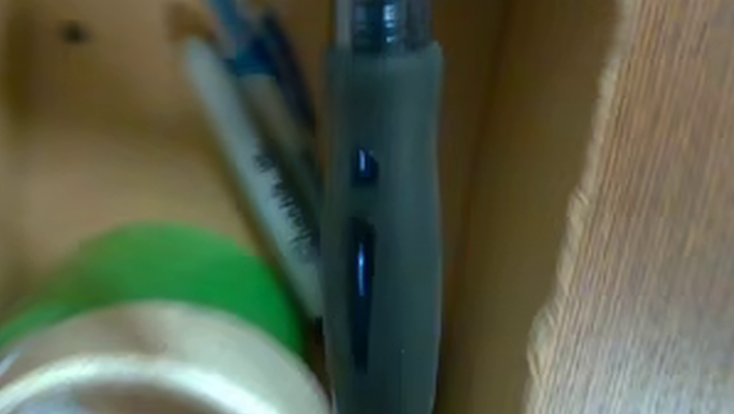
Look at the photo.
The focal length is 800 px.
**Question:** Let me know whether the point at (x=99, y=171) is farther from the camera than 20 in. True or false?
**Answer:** False.

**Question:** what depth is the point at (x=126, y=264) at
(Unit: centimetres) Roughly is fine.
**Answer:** The point at (x=126, y=264) sits about 22 cm away.

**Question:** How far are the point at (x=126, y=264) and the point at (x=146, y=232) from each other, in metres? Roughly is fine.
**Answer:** Roughly 0.02 m in a straight line.

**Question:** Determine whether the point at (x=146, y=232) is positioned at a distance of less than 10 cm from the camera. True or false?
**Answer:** False.

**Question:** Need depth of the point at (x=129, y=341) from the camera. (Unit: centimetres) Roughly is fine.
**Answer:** 18 cm from the camera.

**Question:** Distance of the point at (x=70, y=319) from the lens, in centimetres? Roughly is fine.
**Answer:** Around 20 cm.

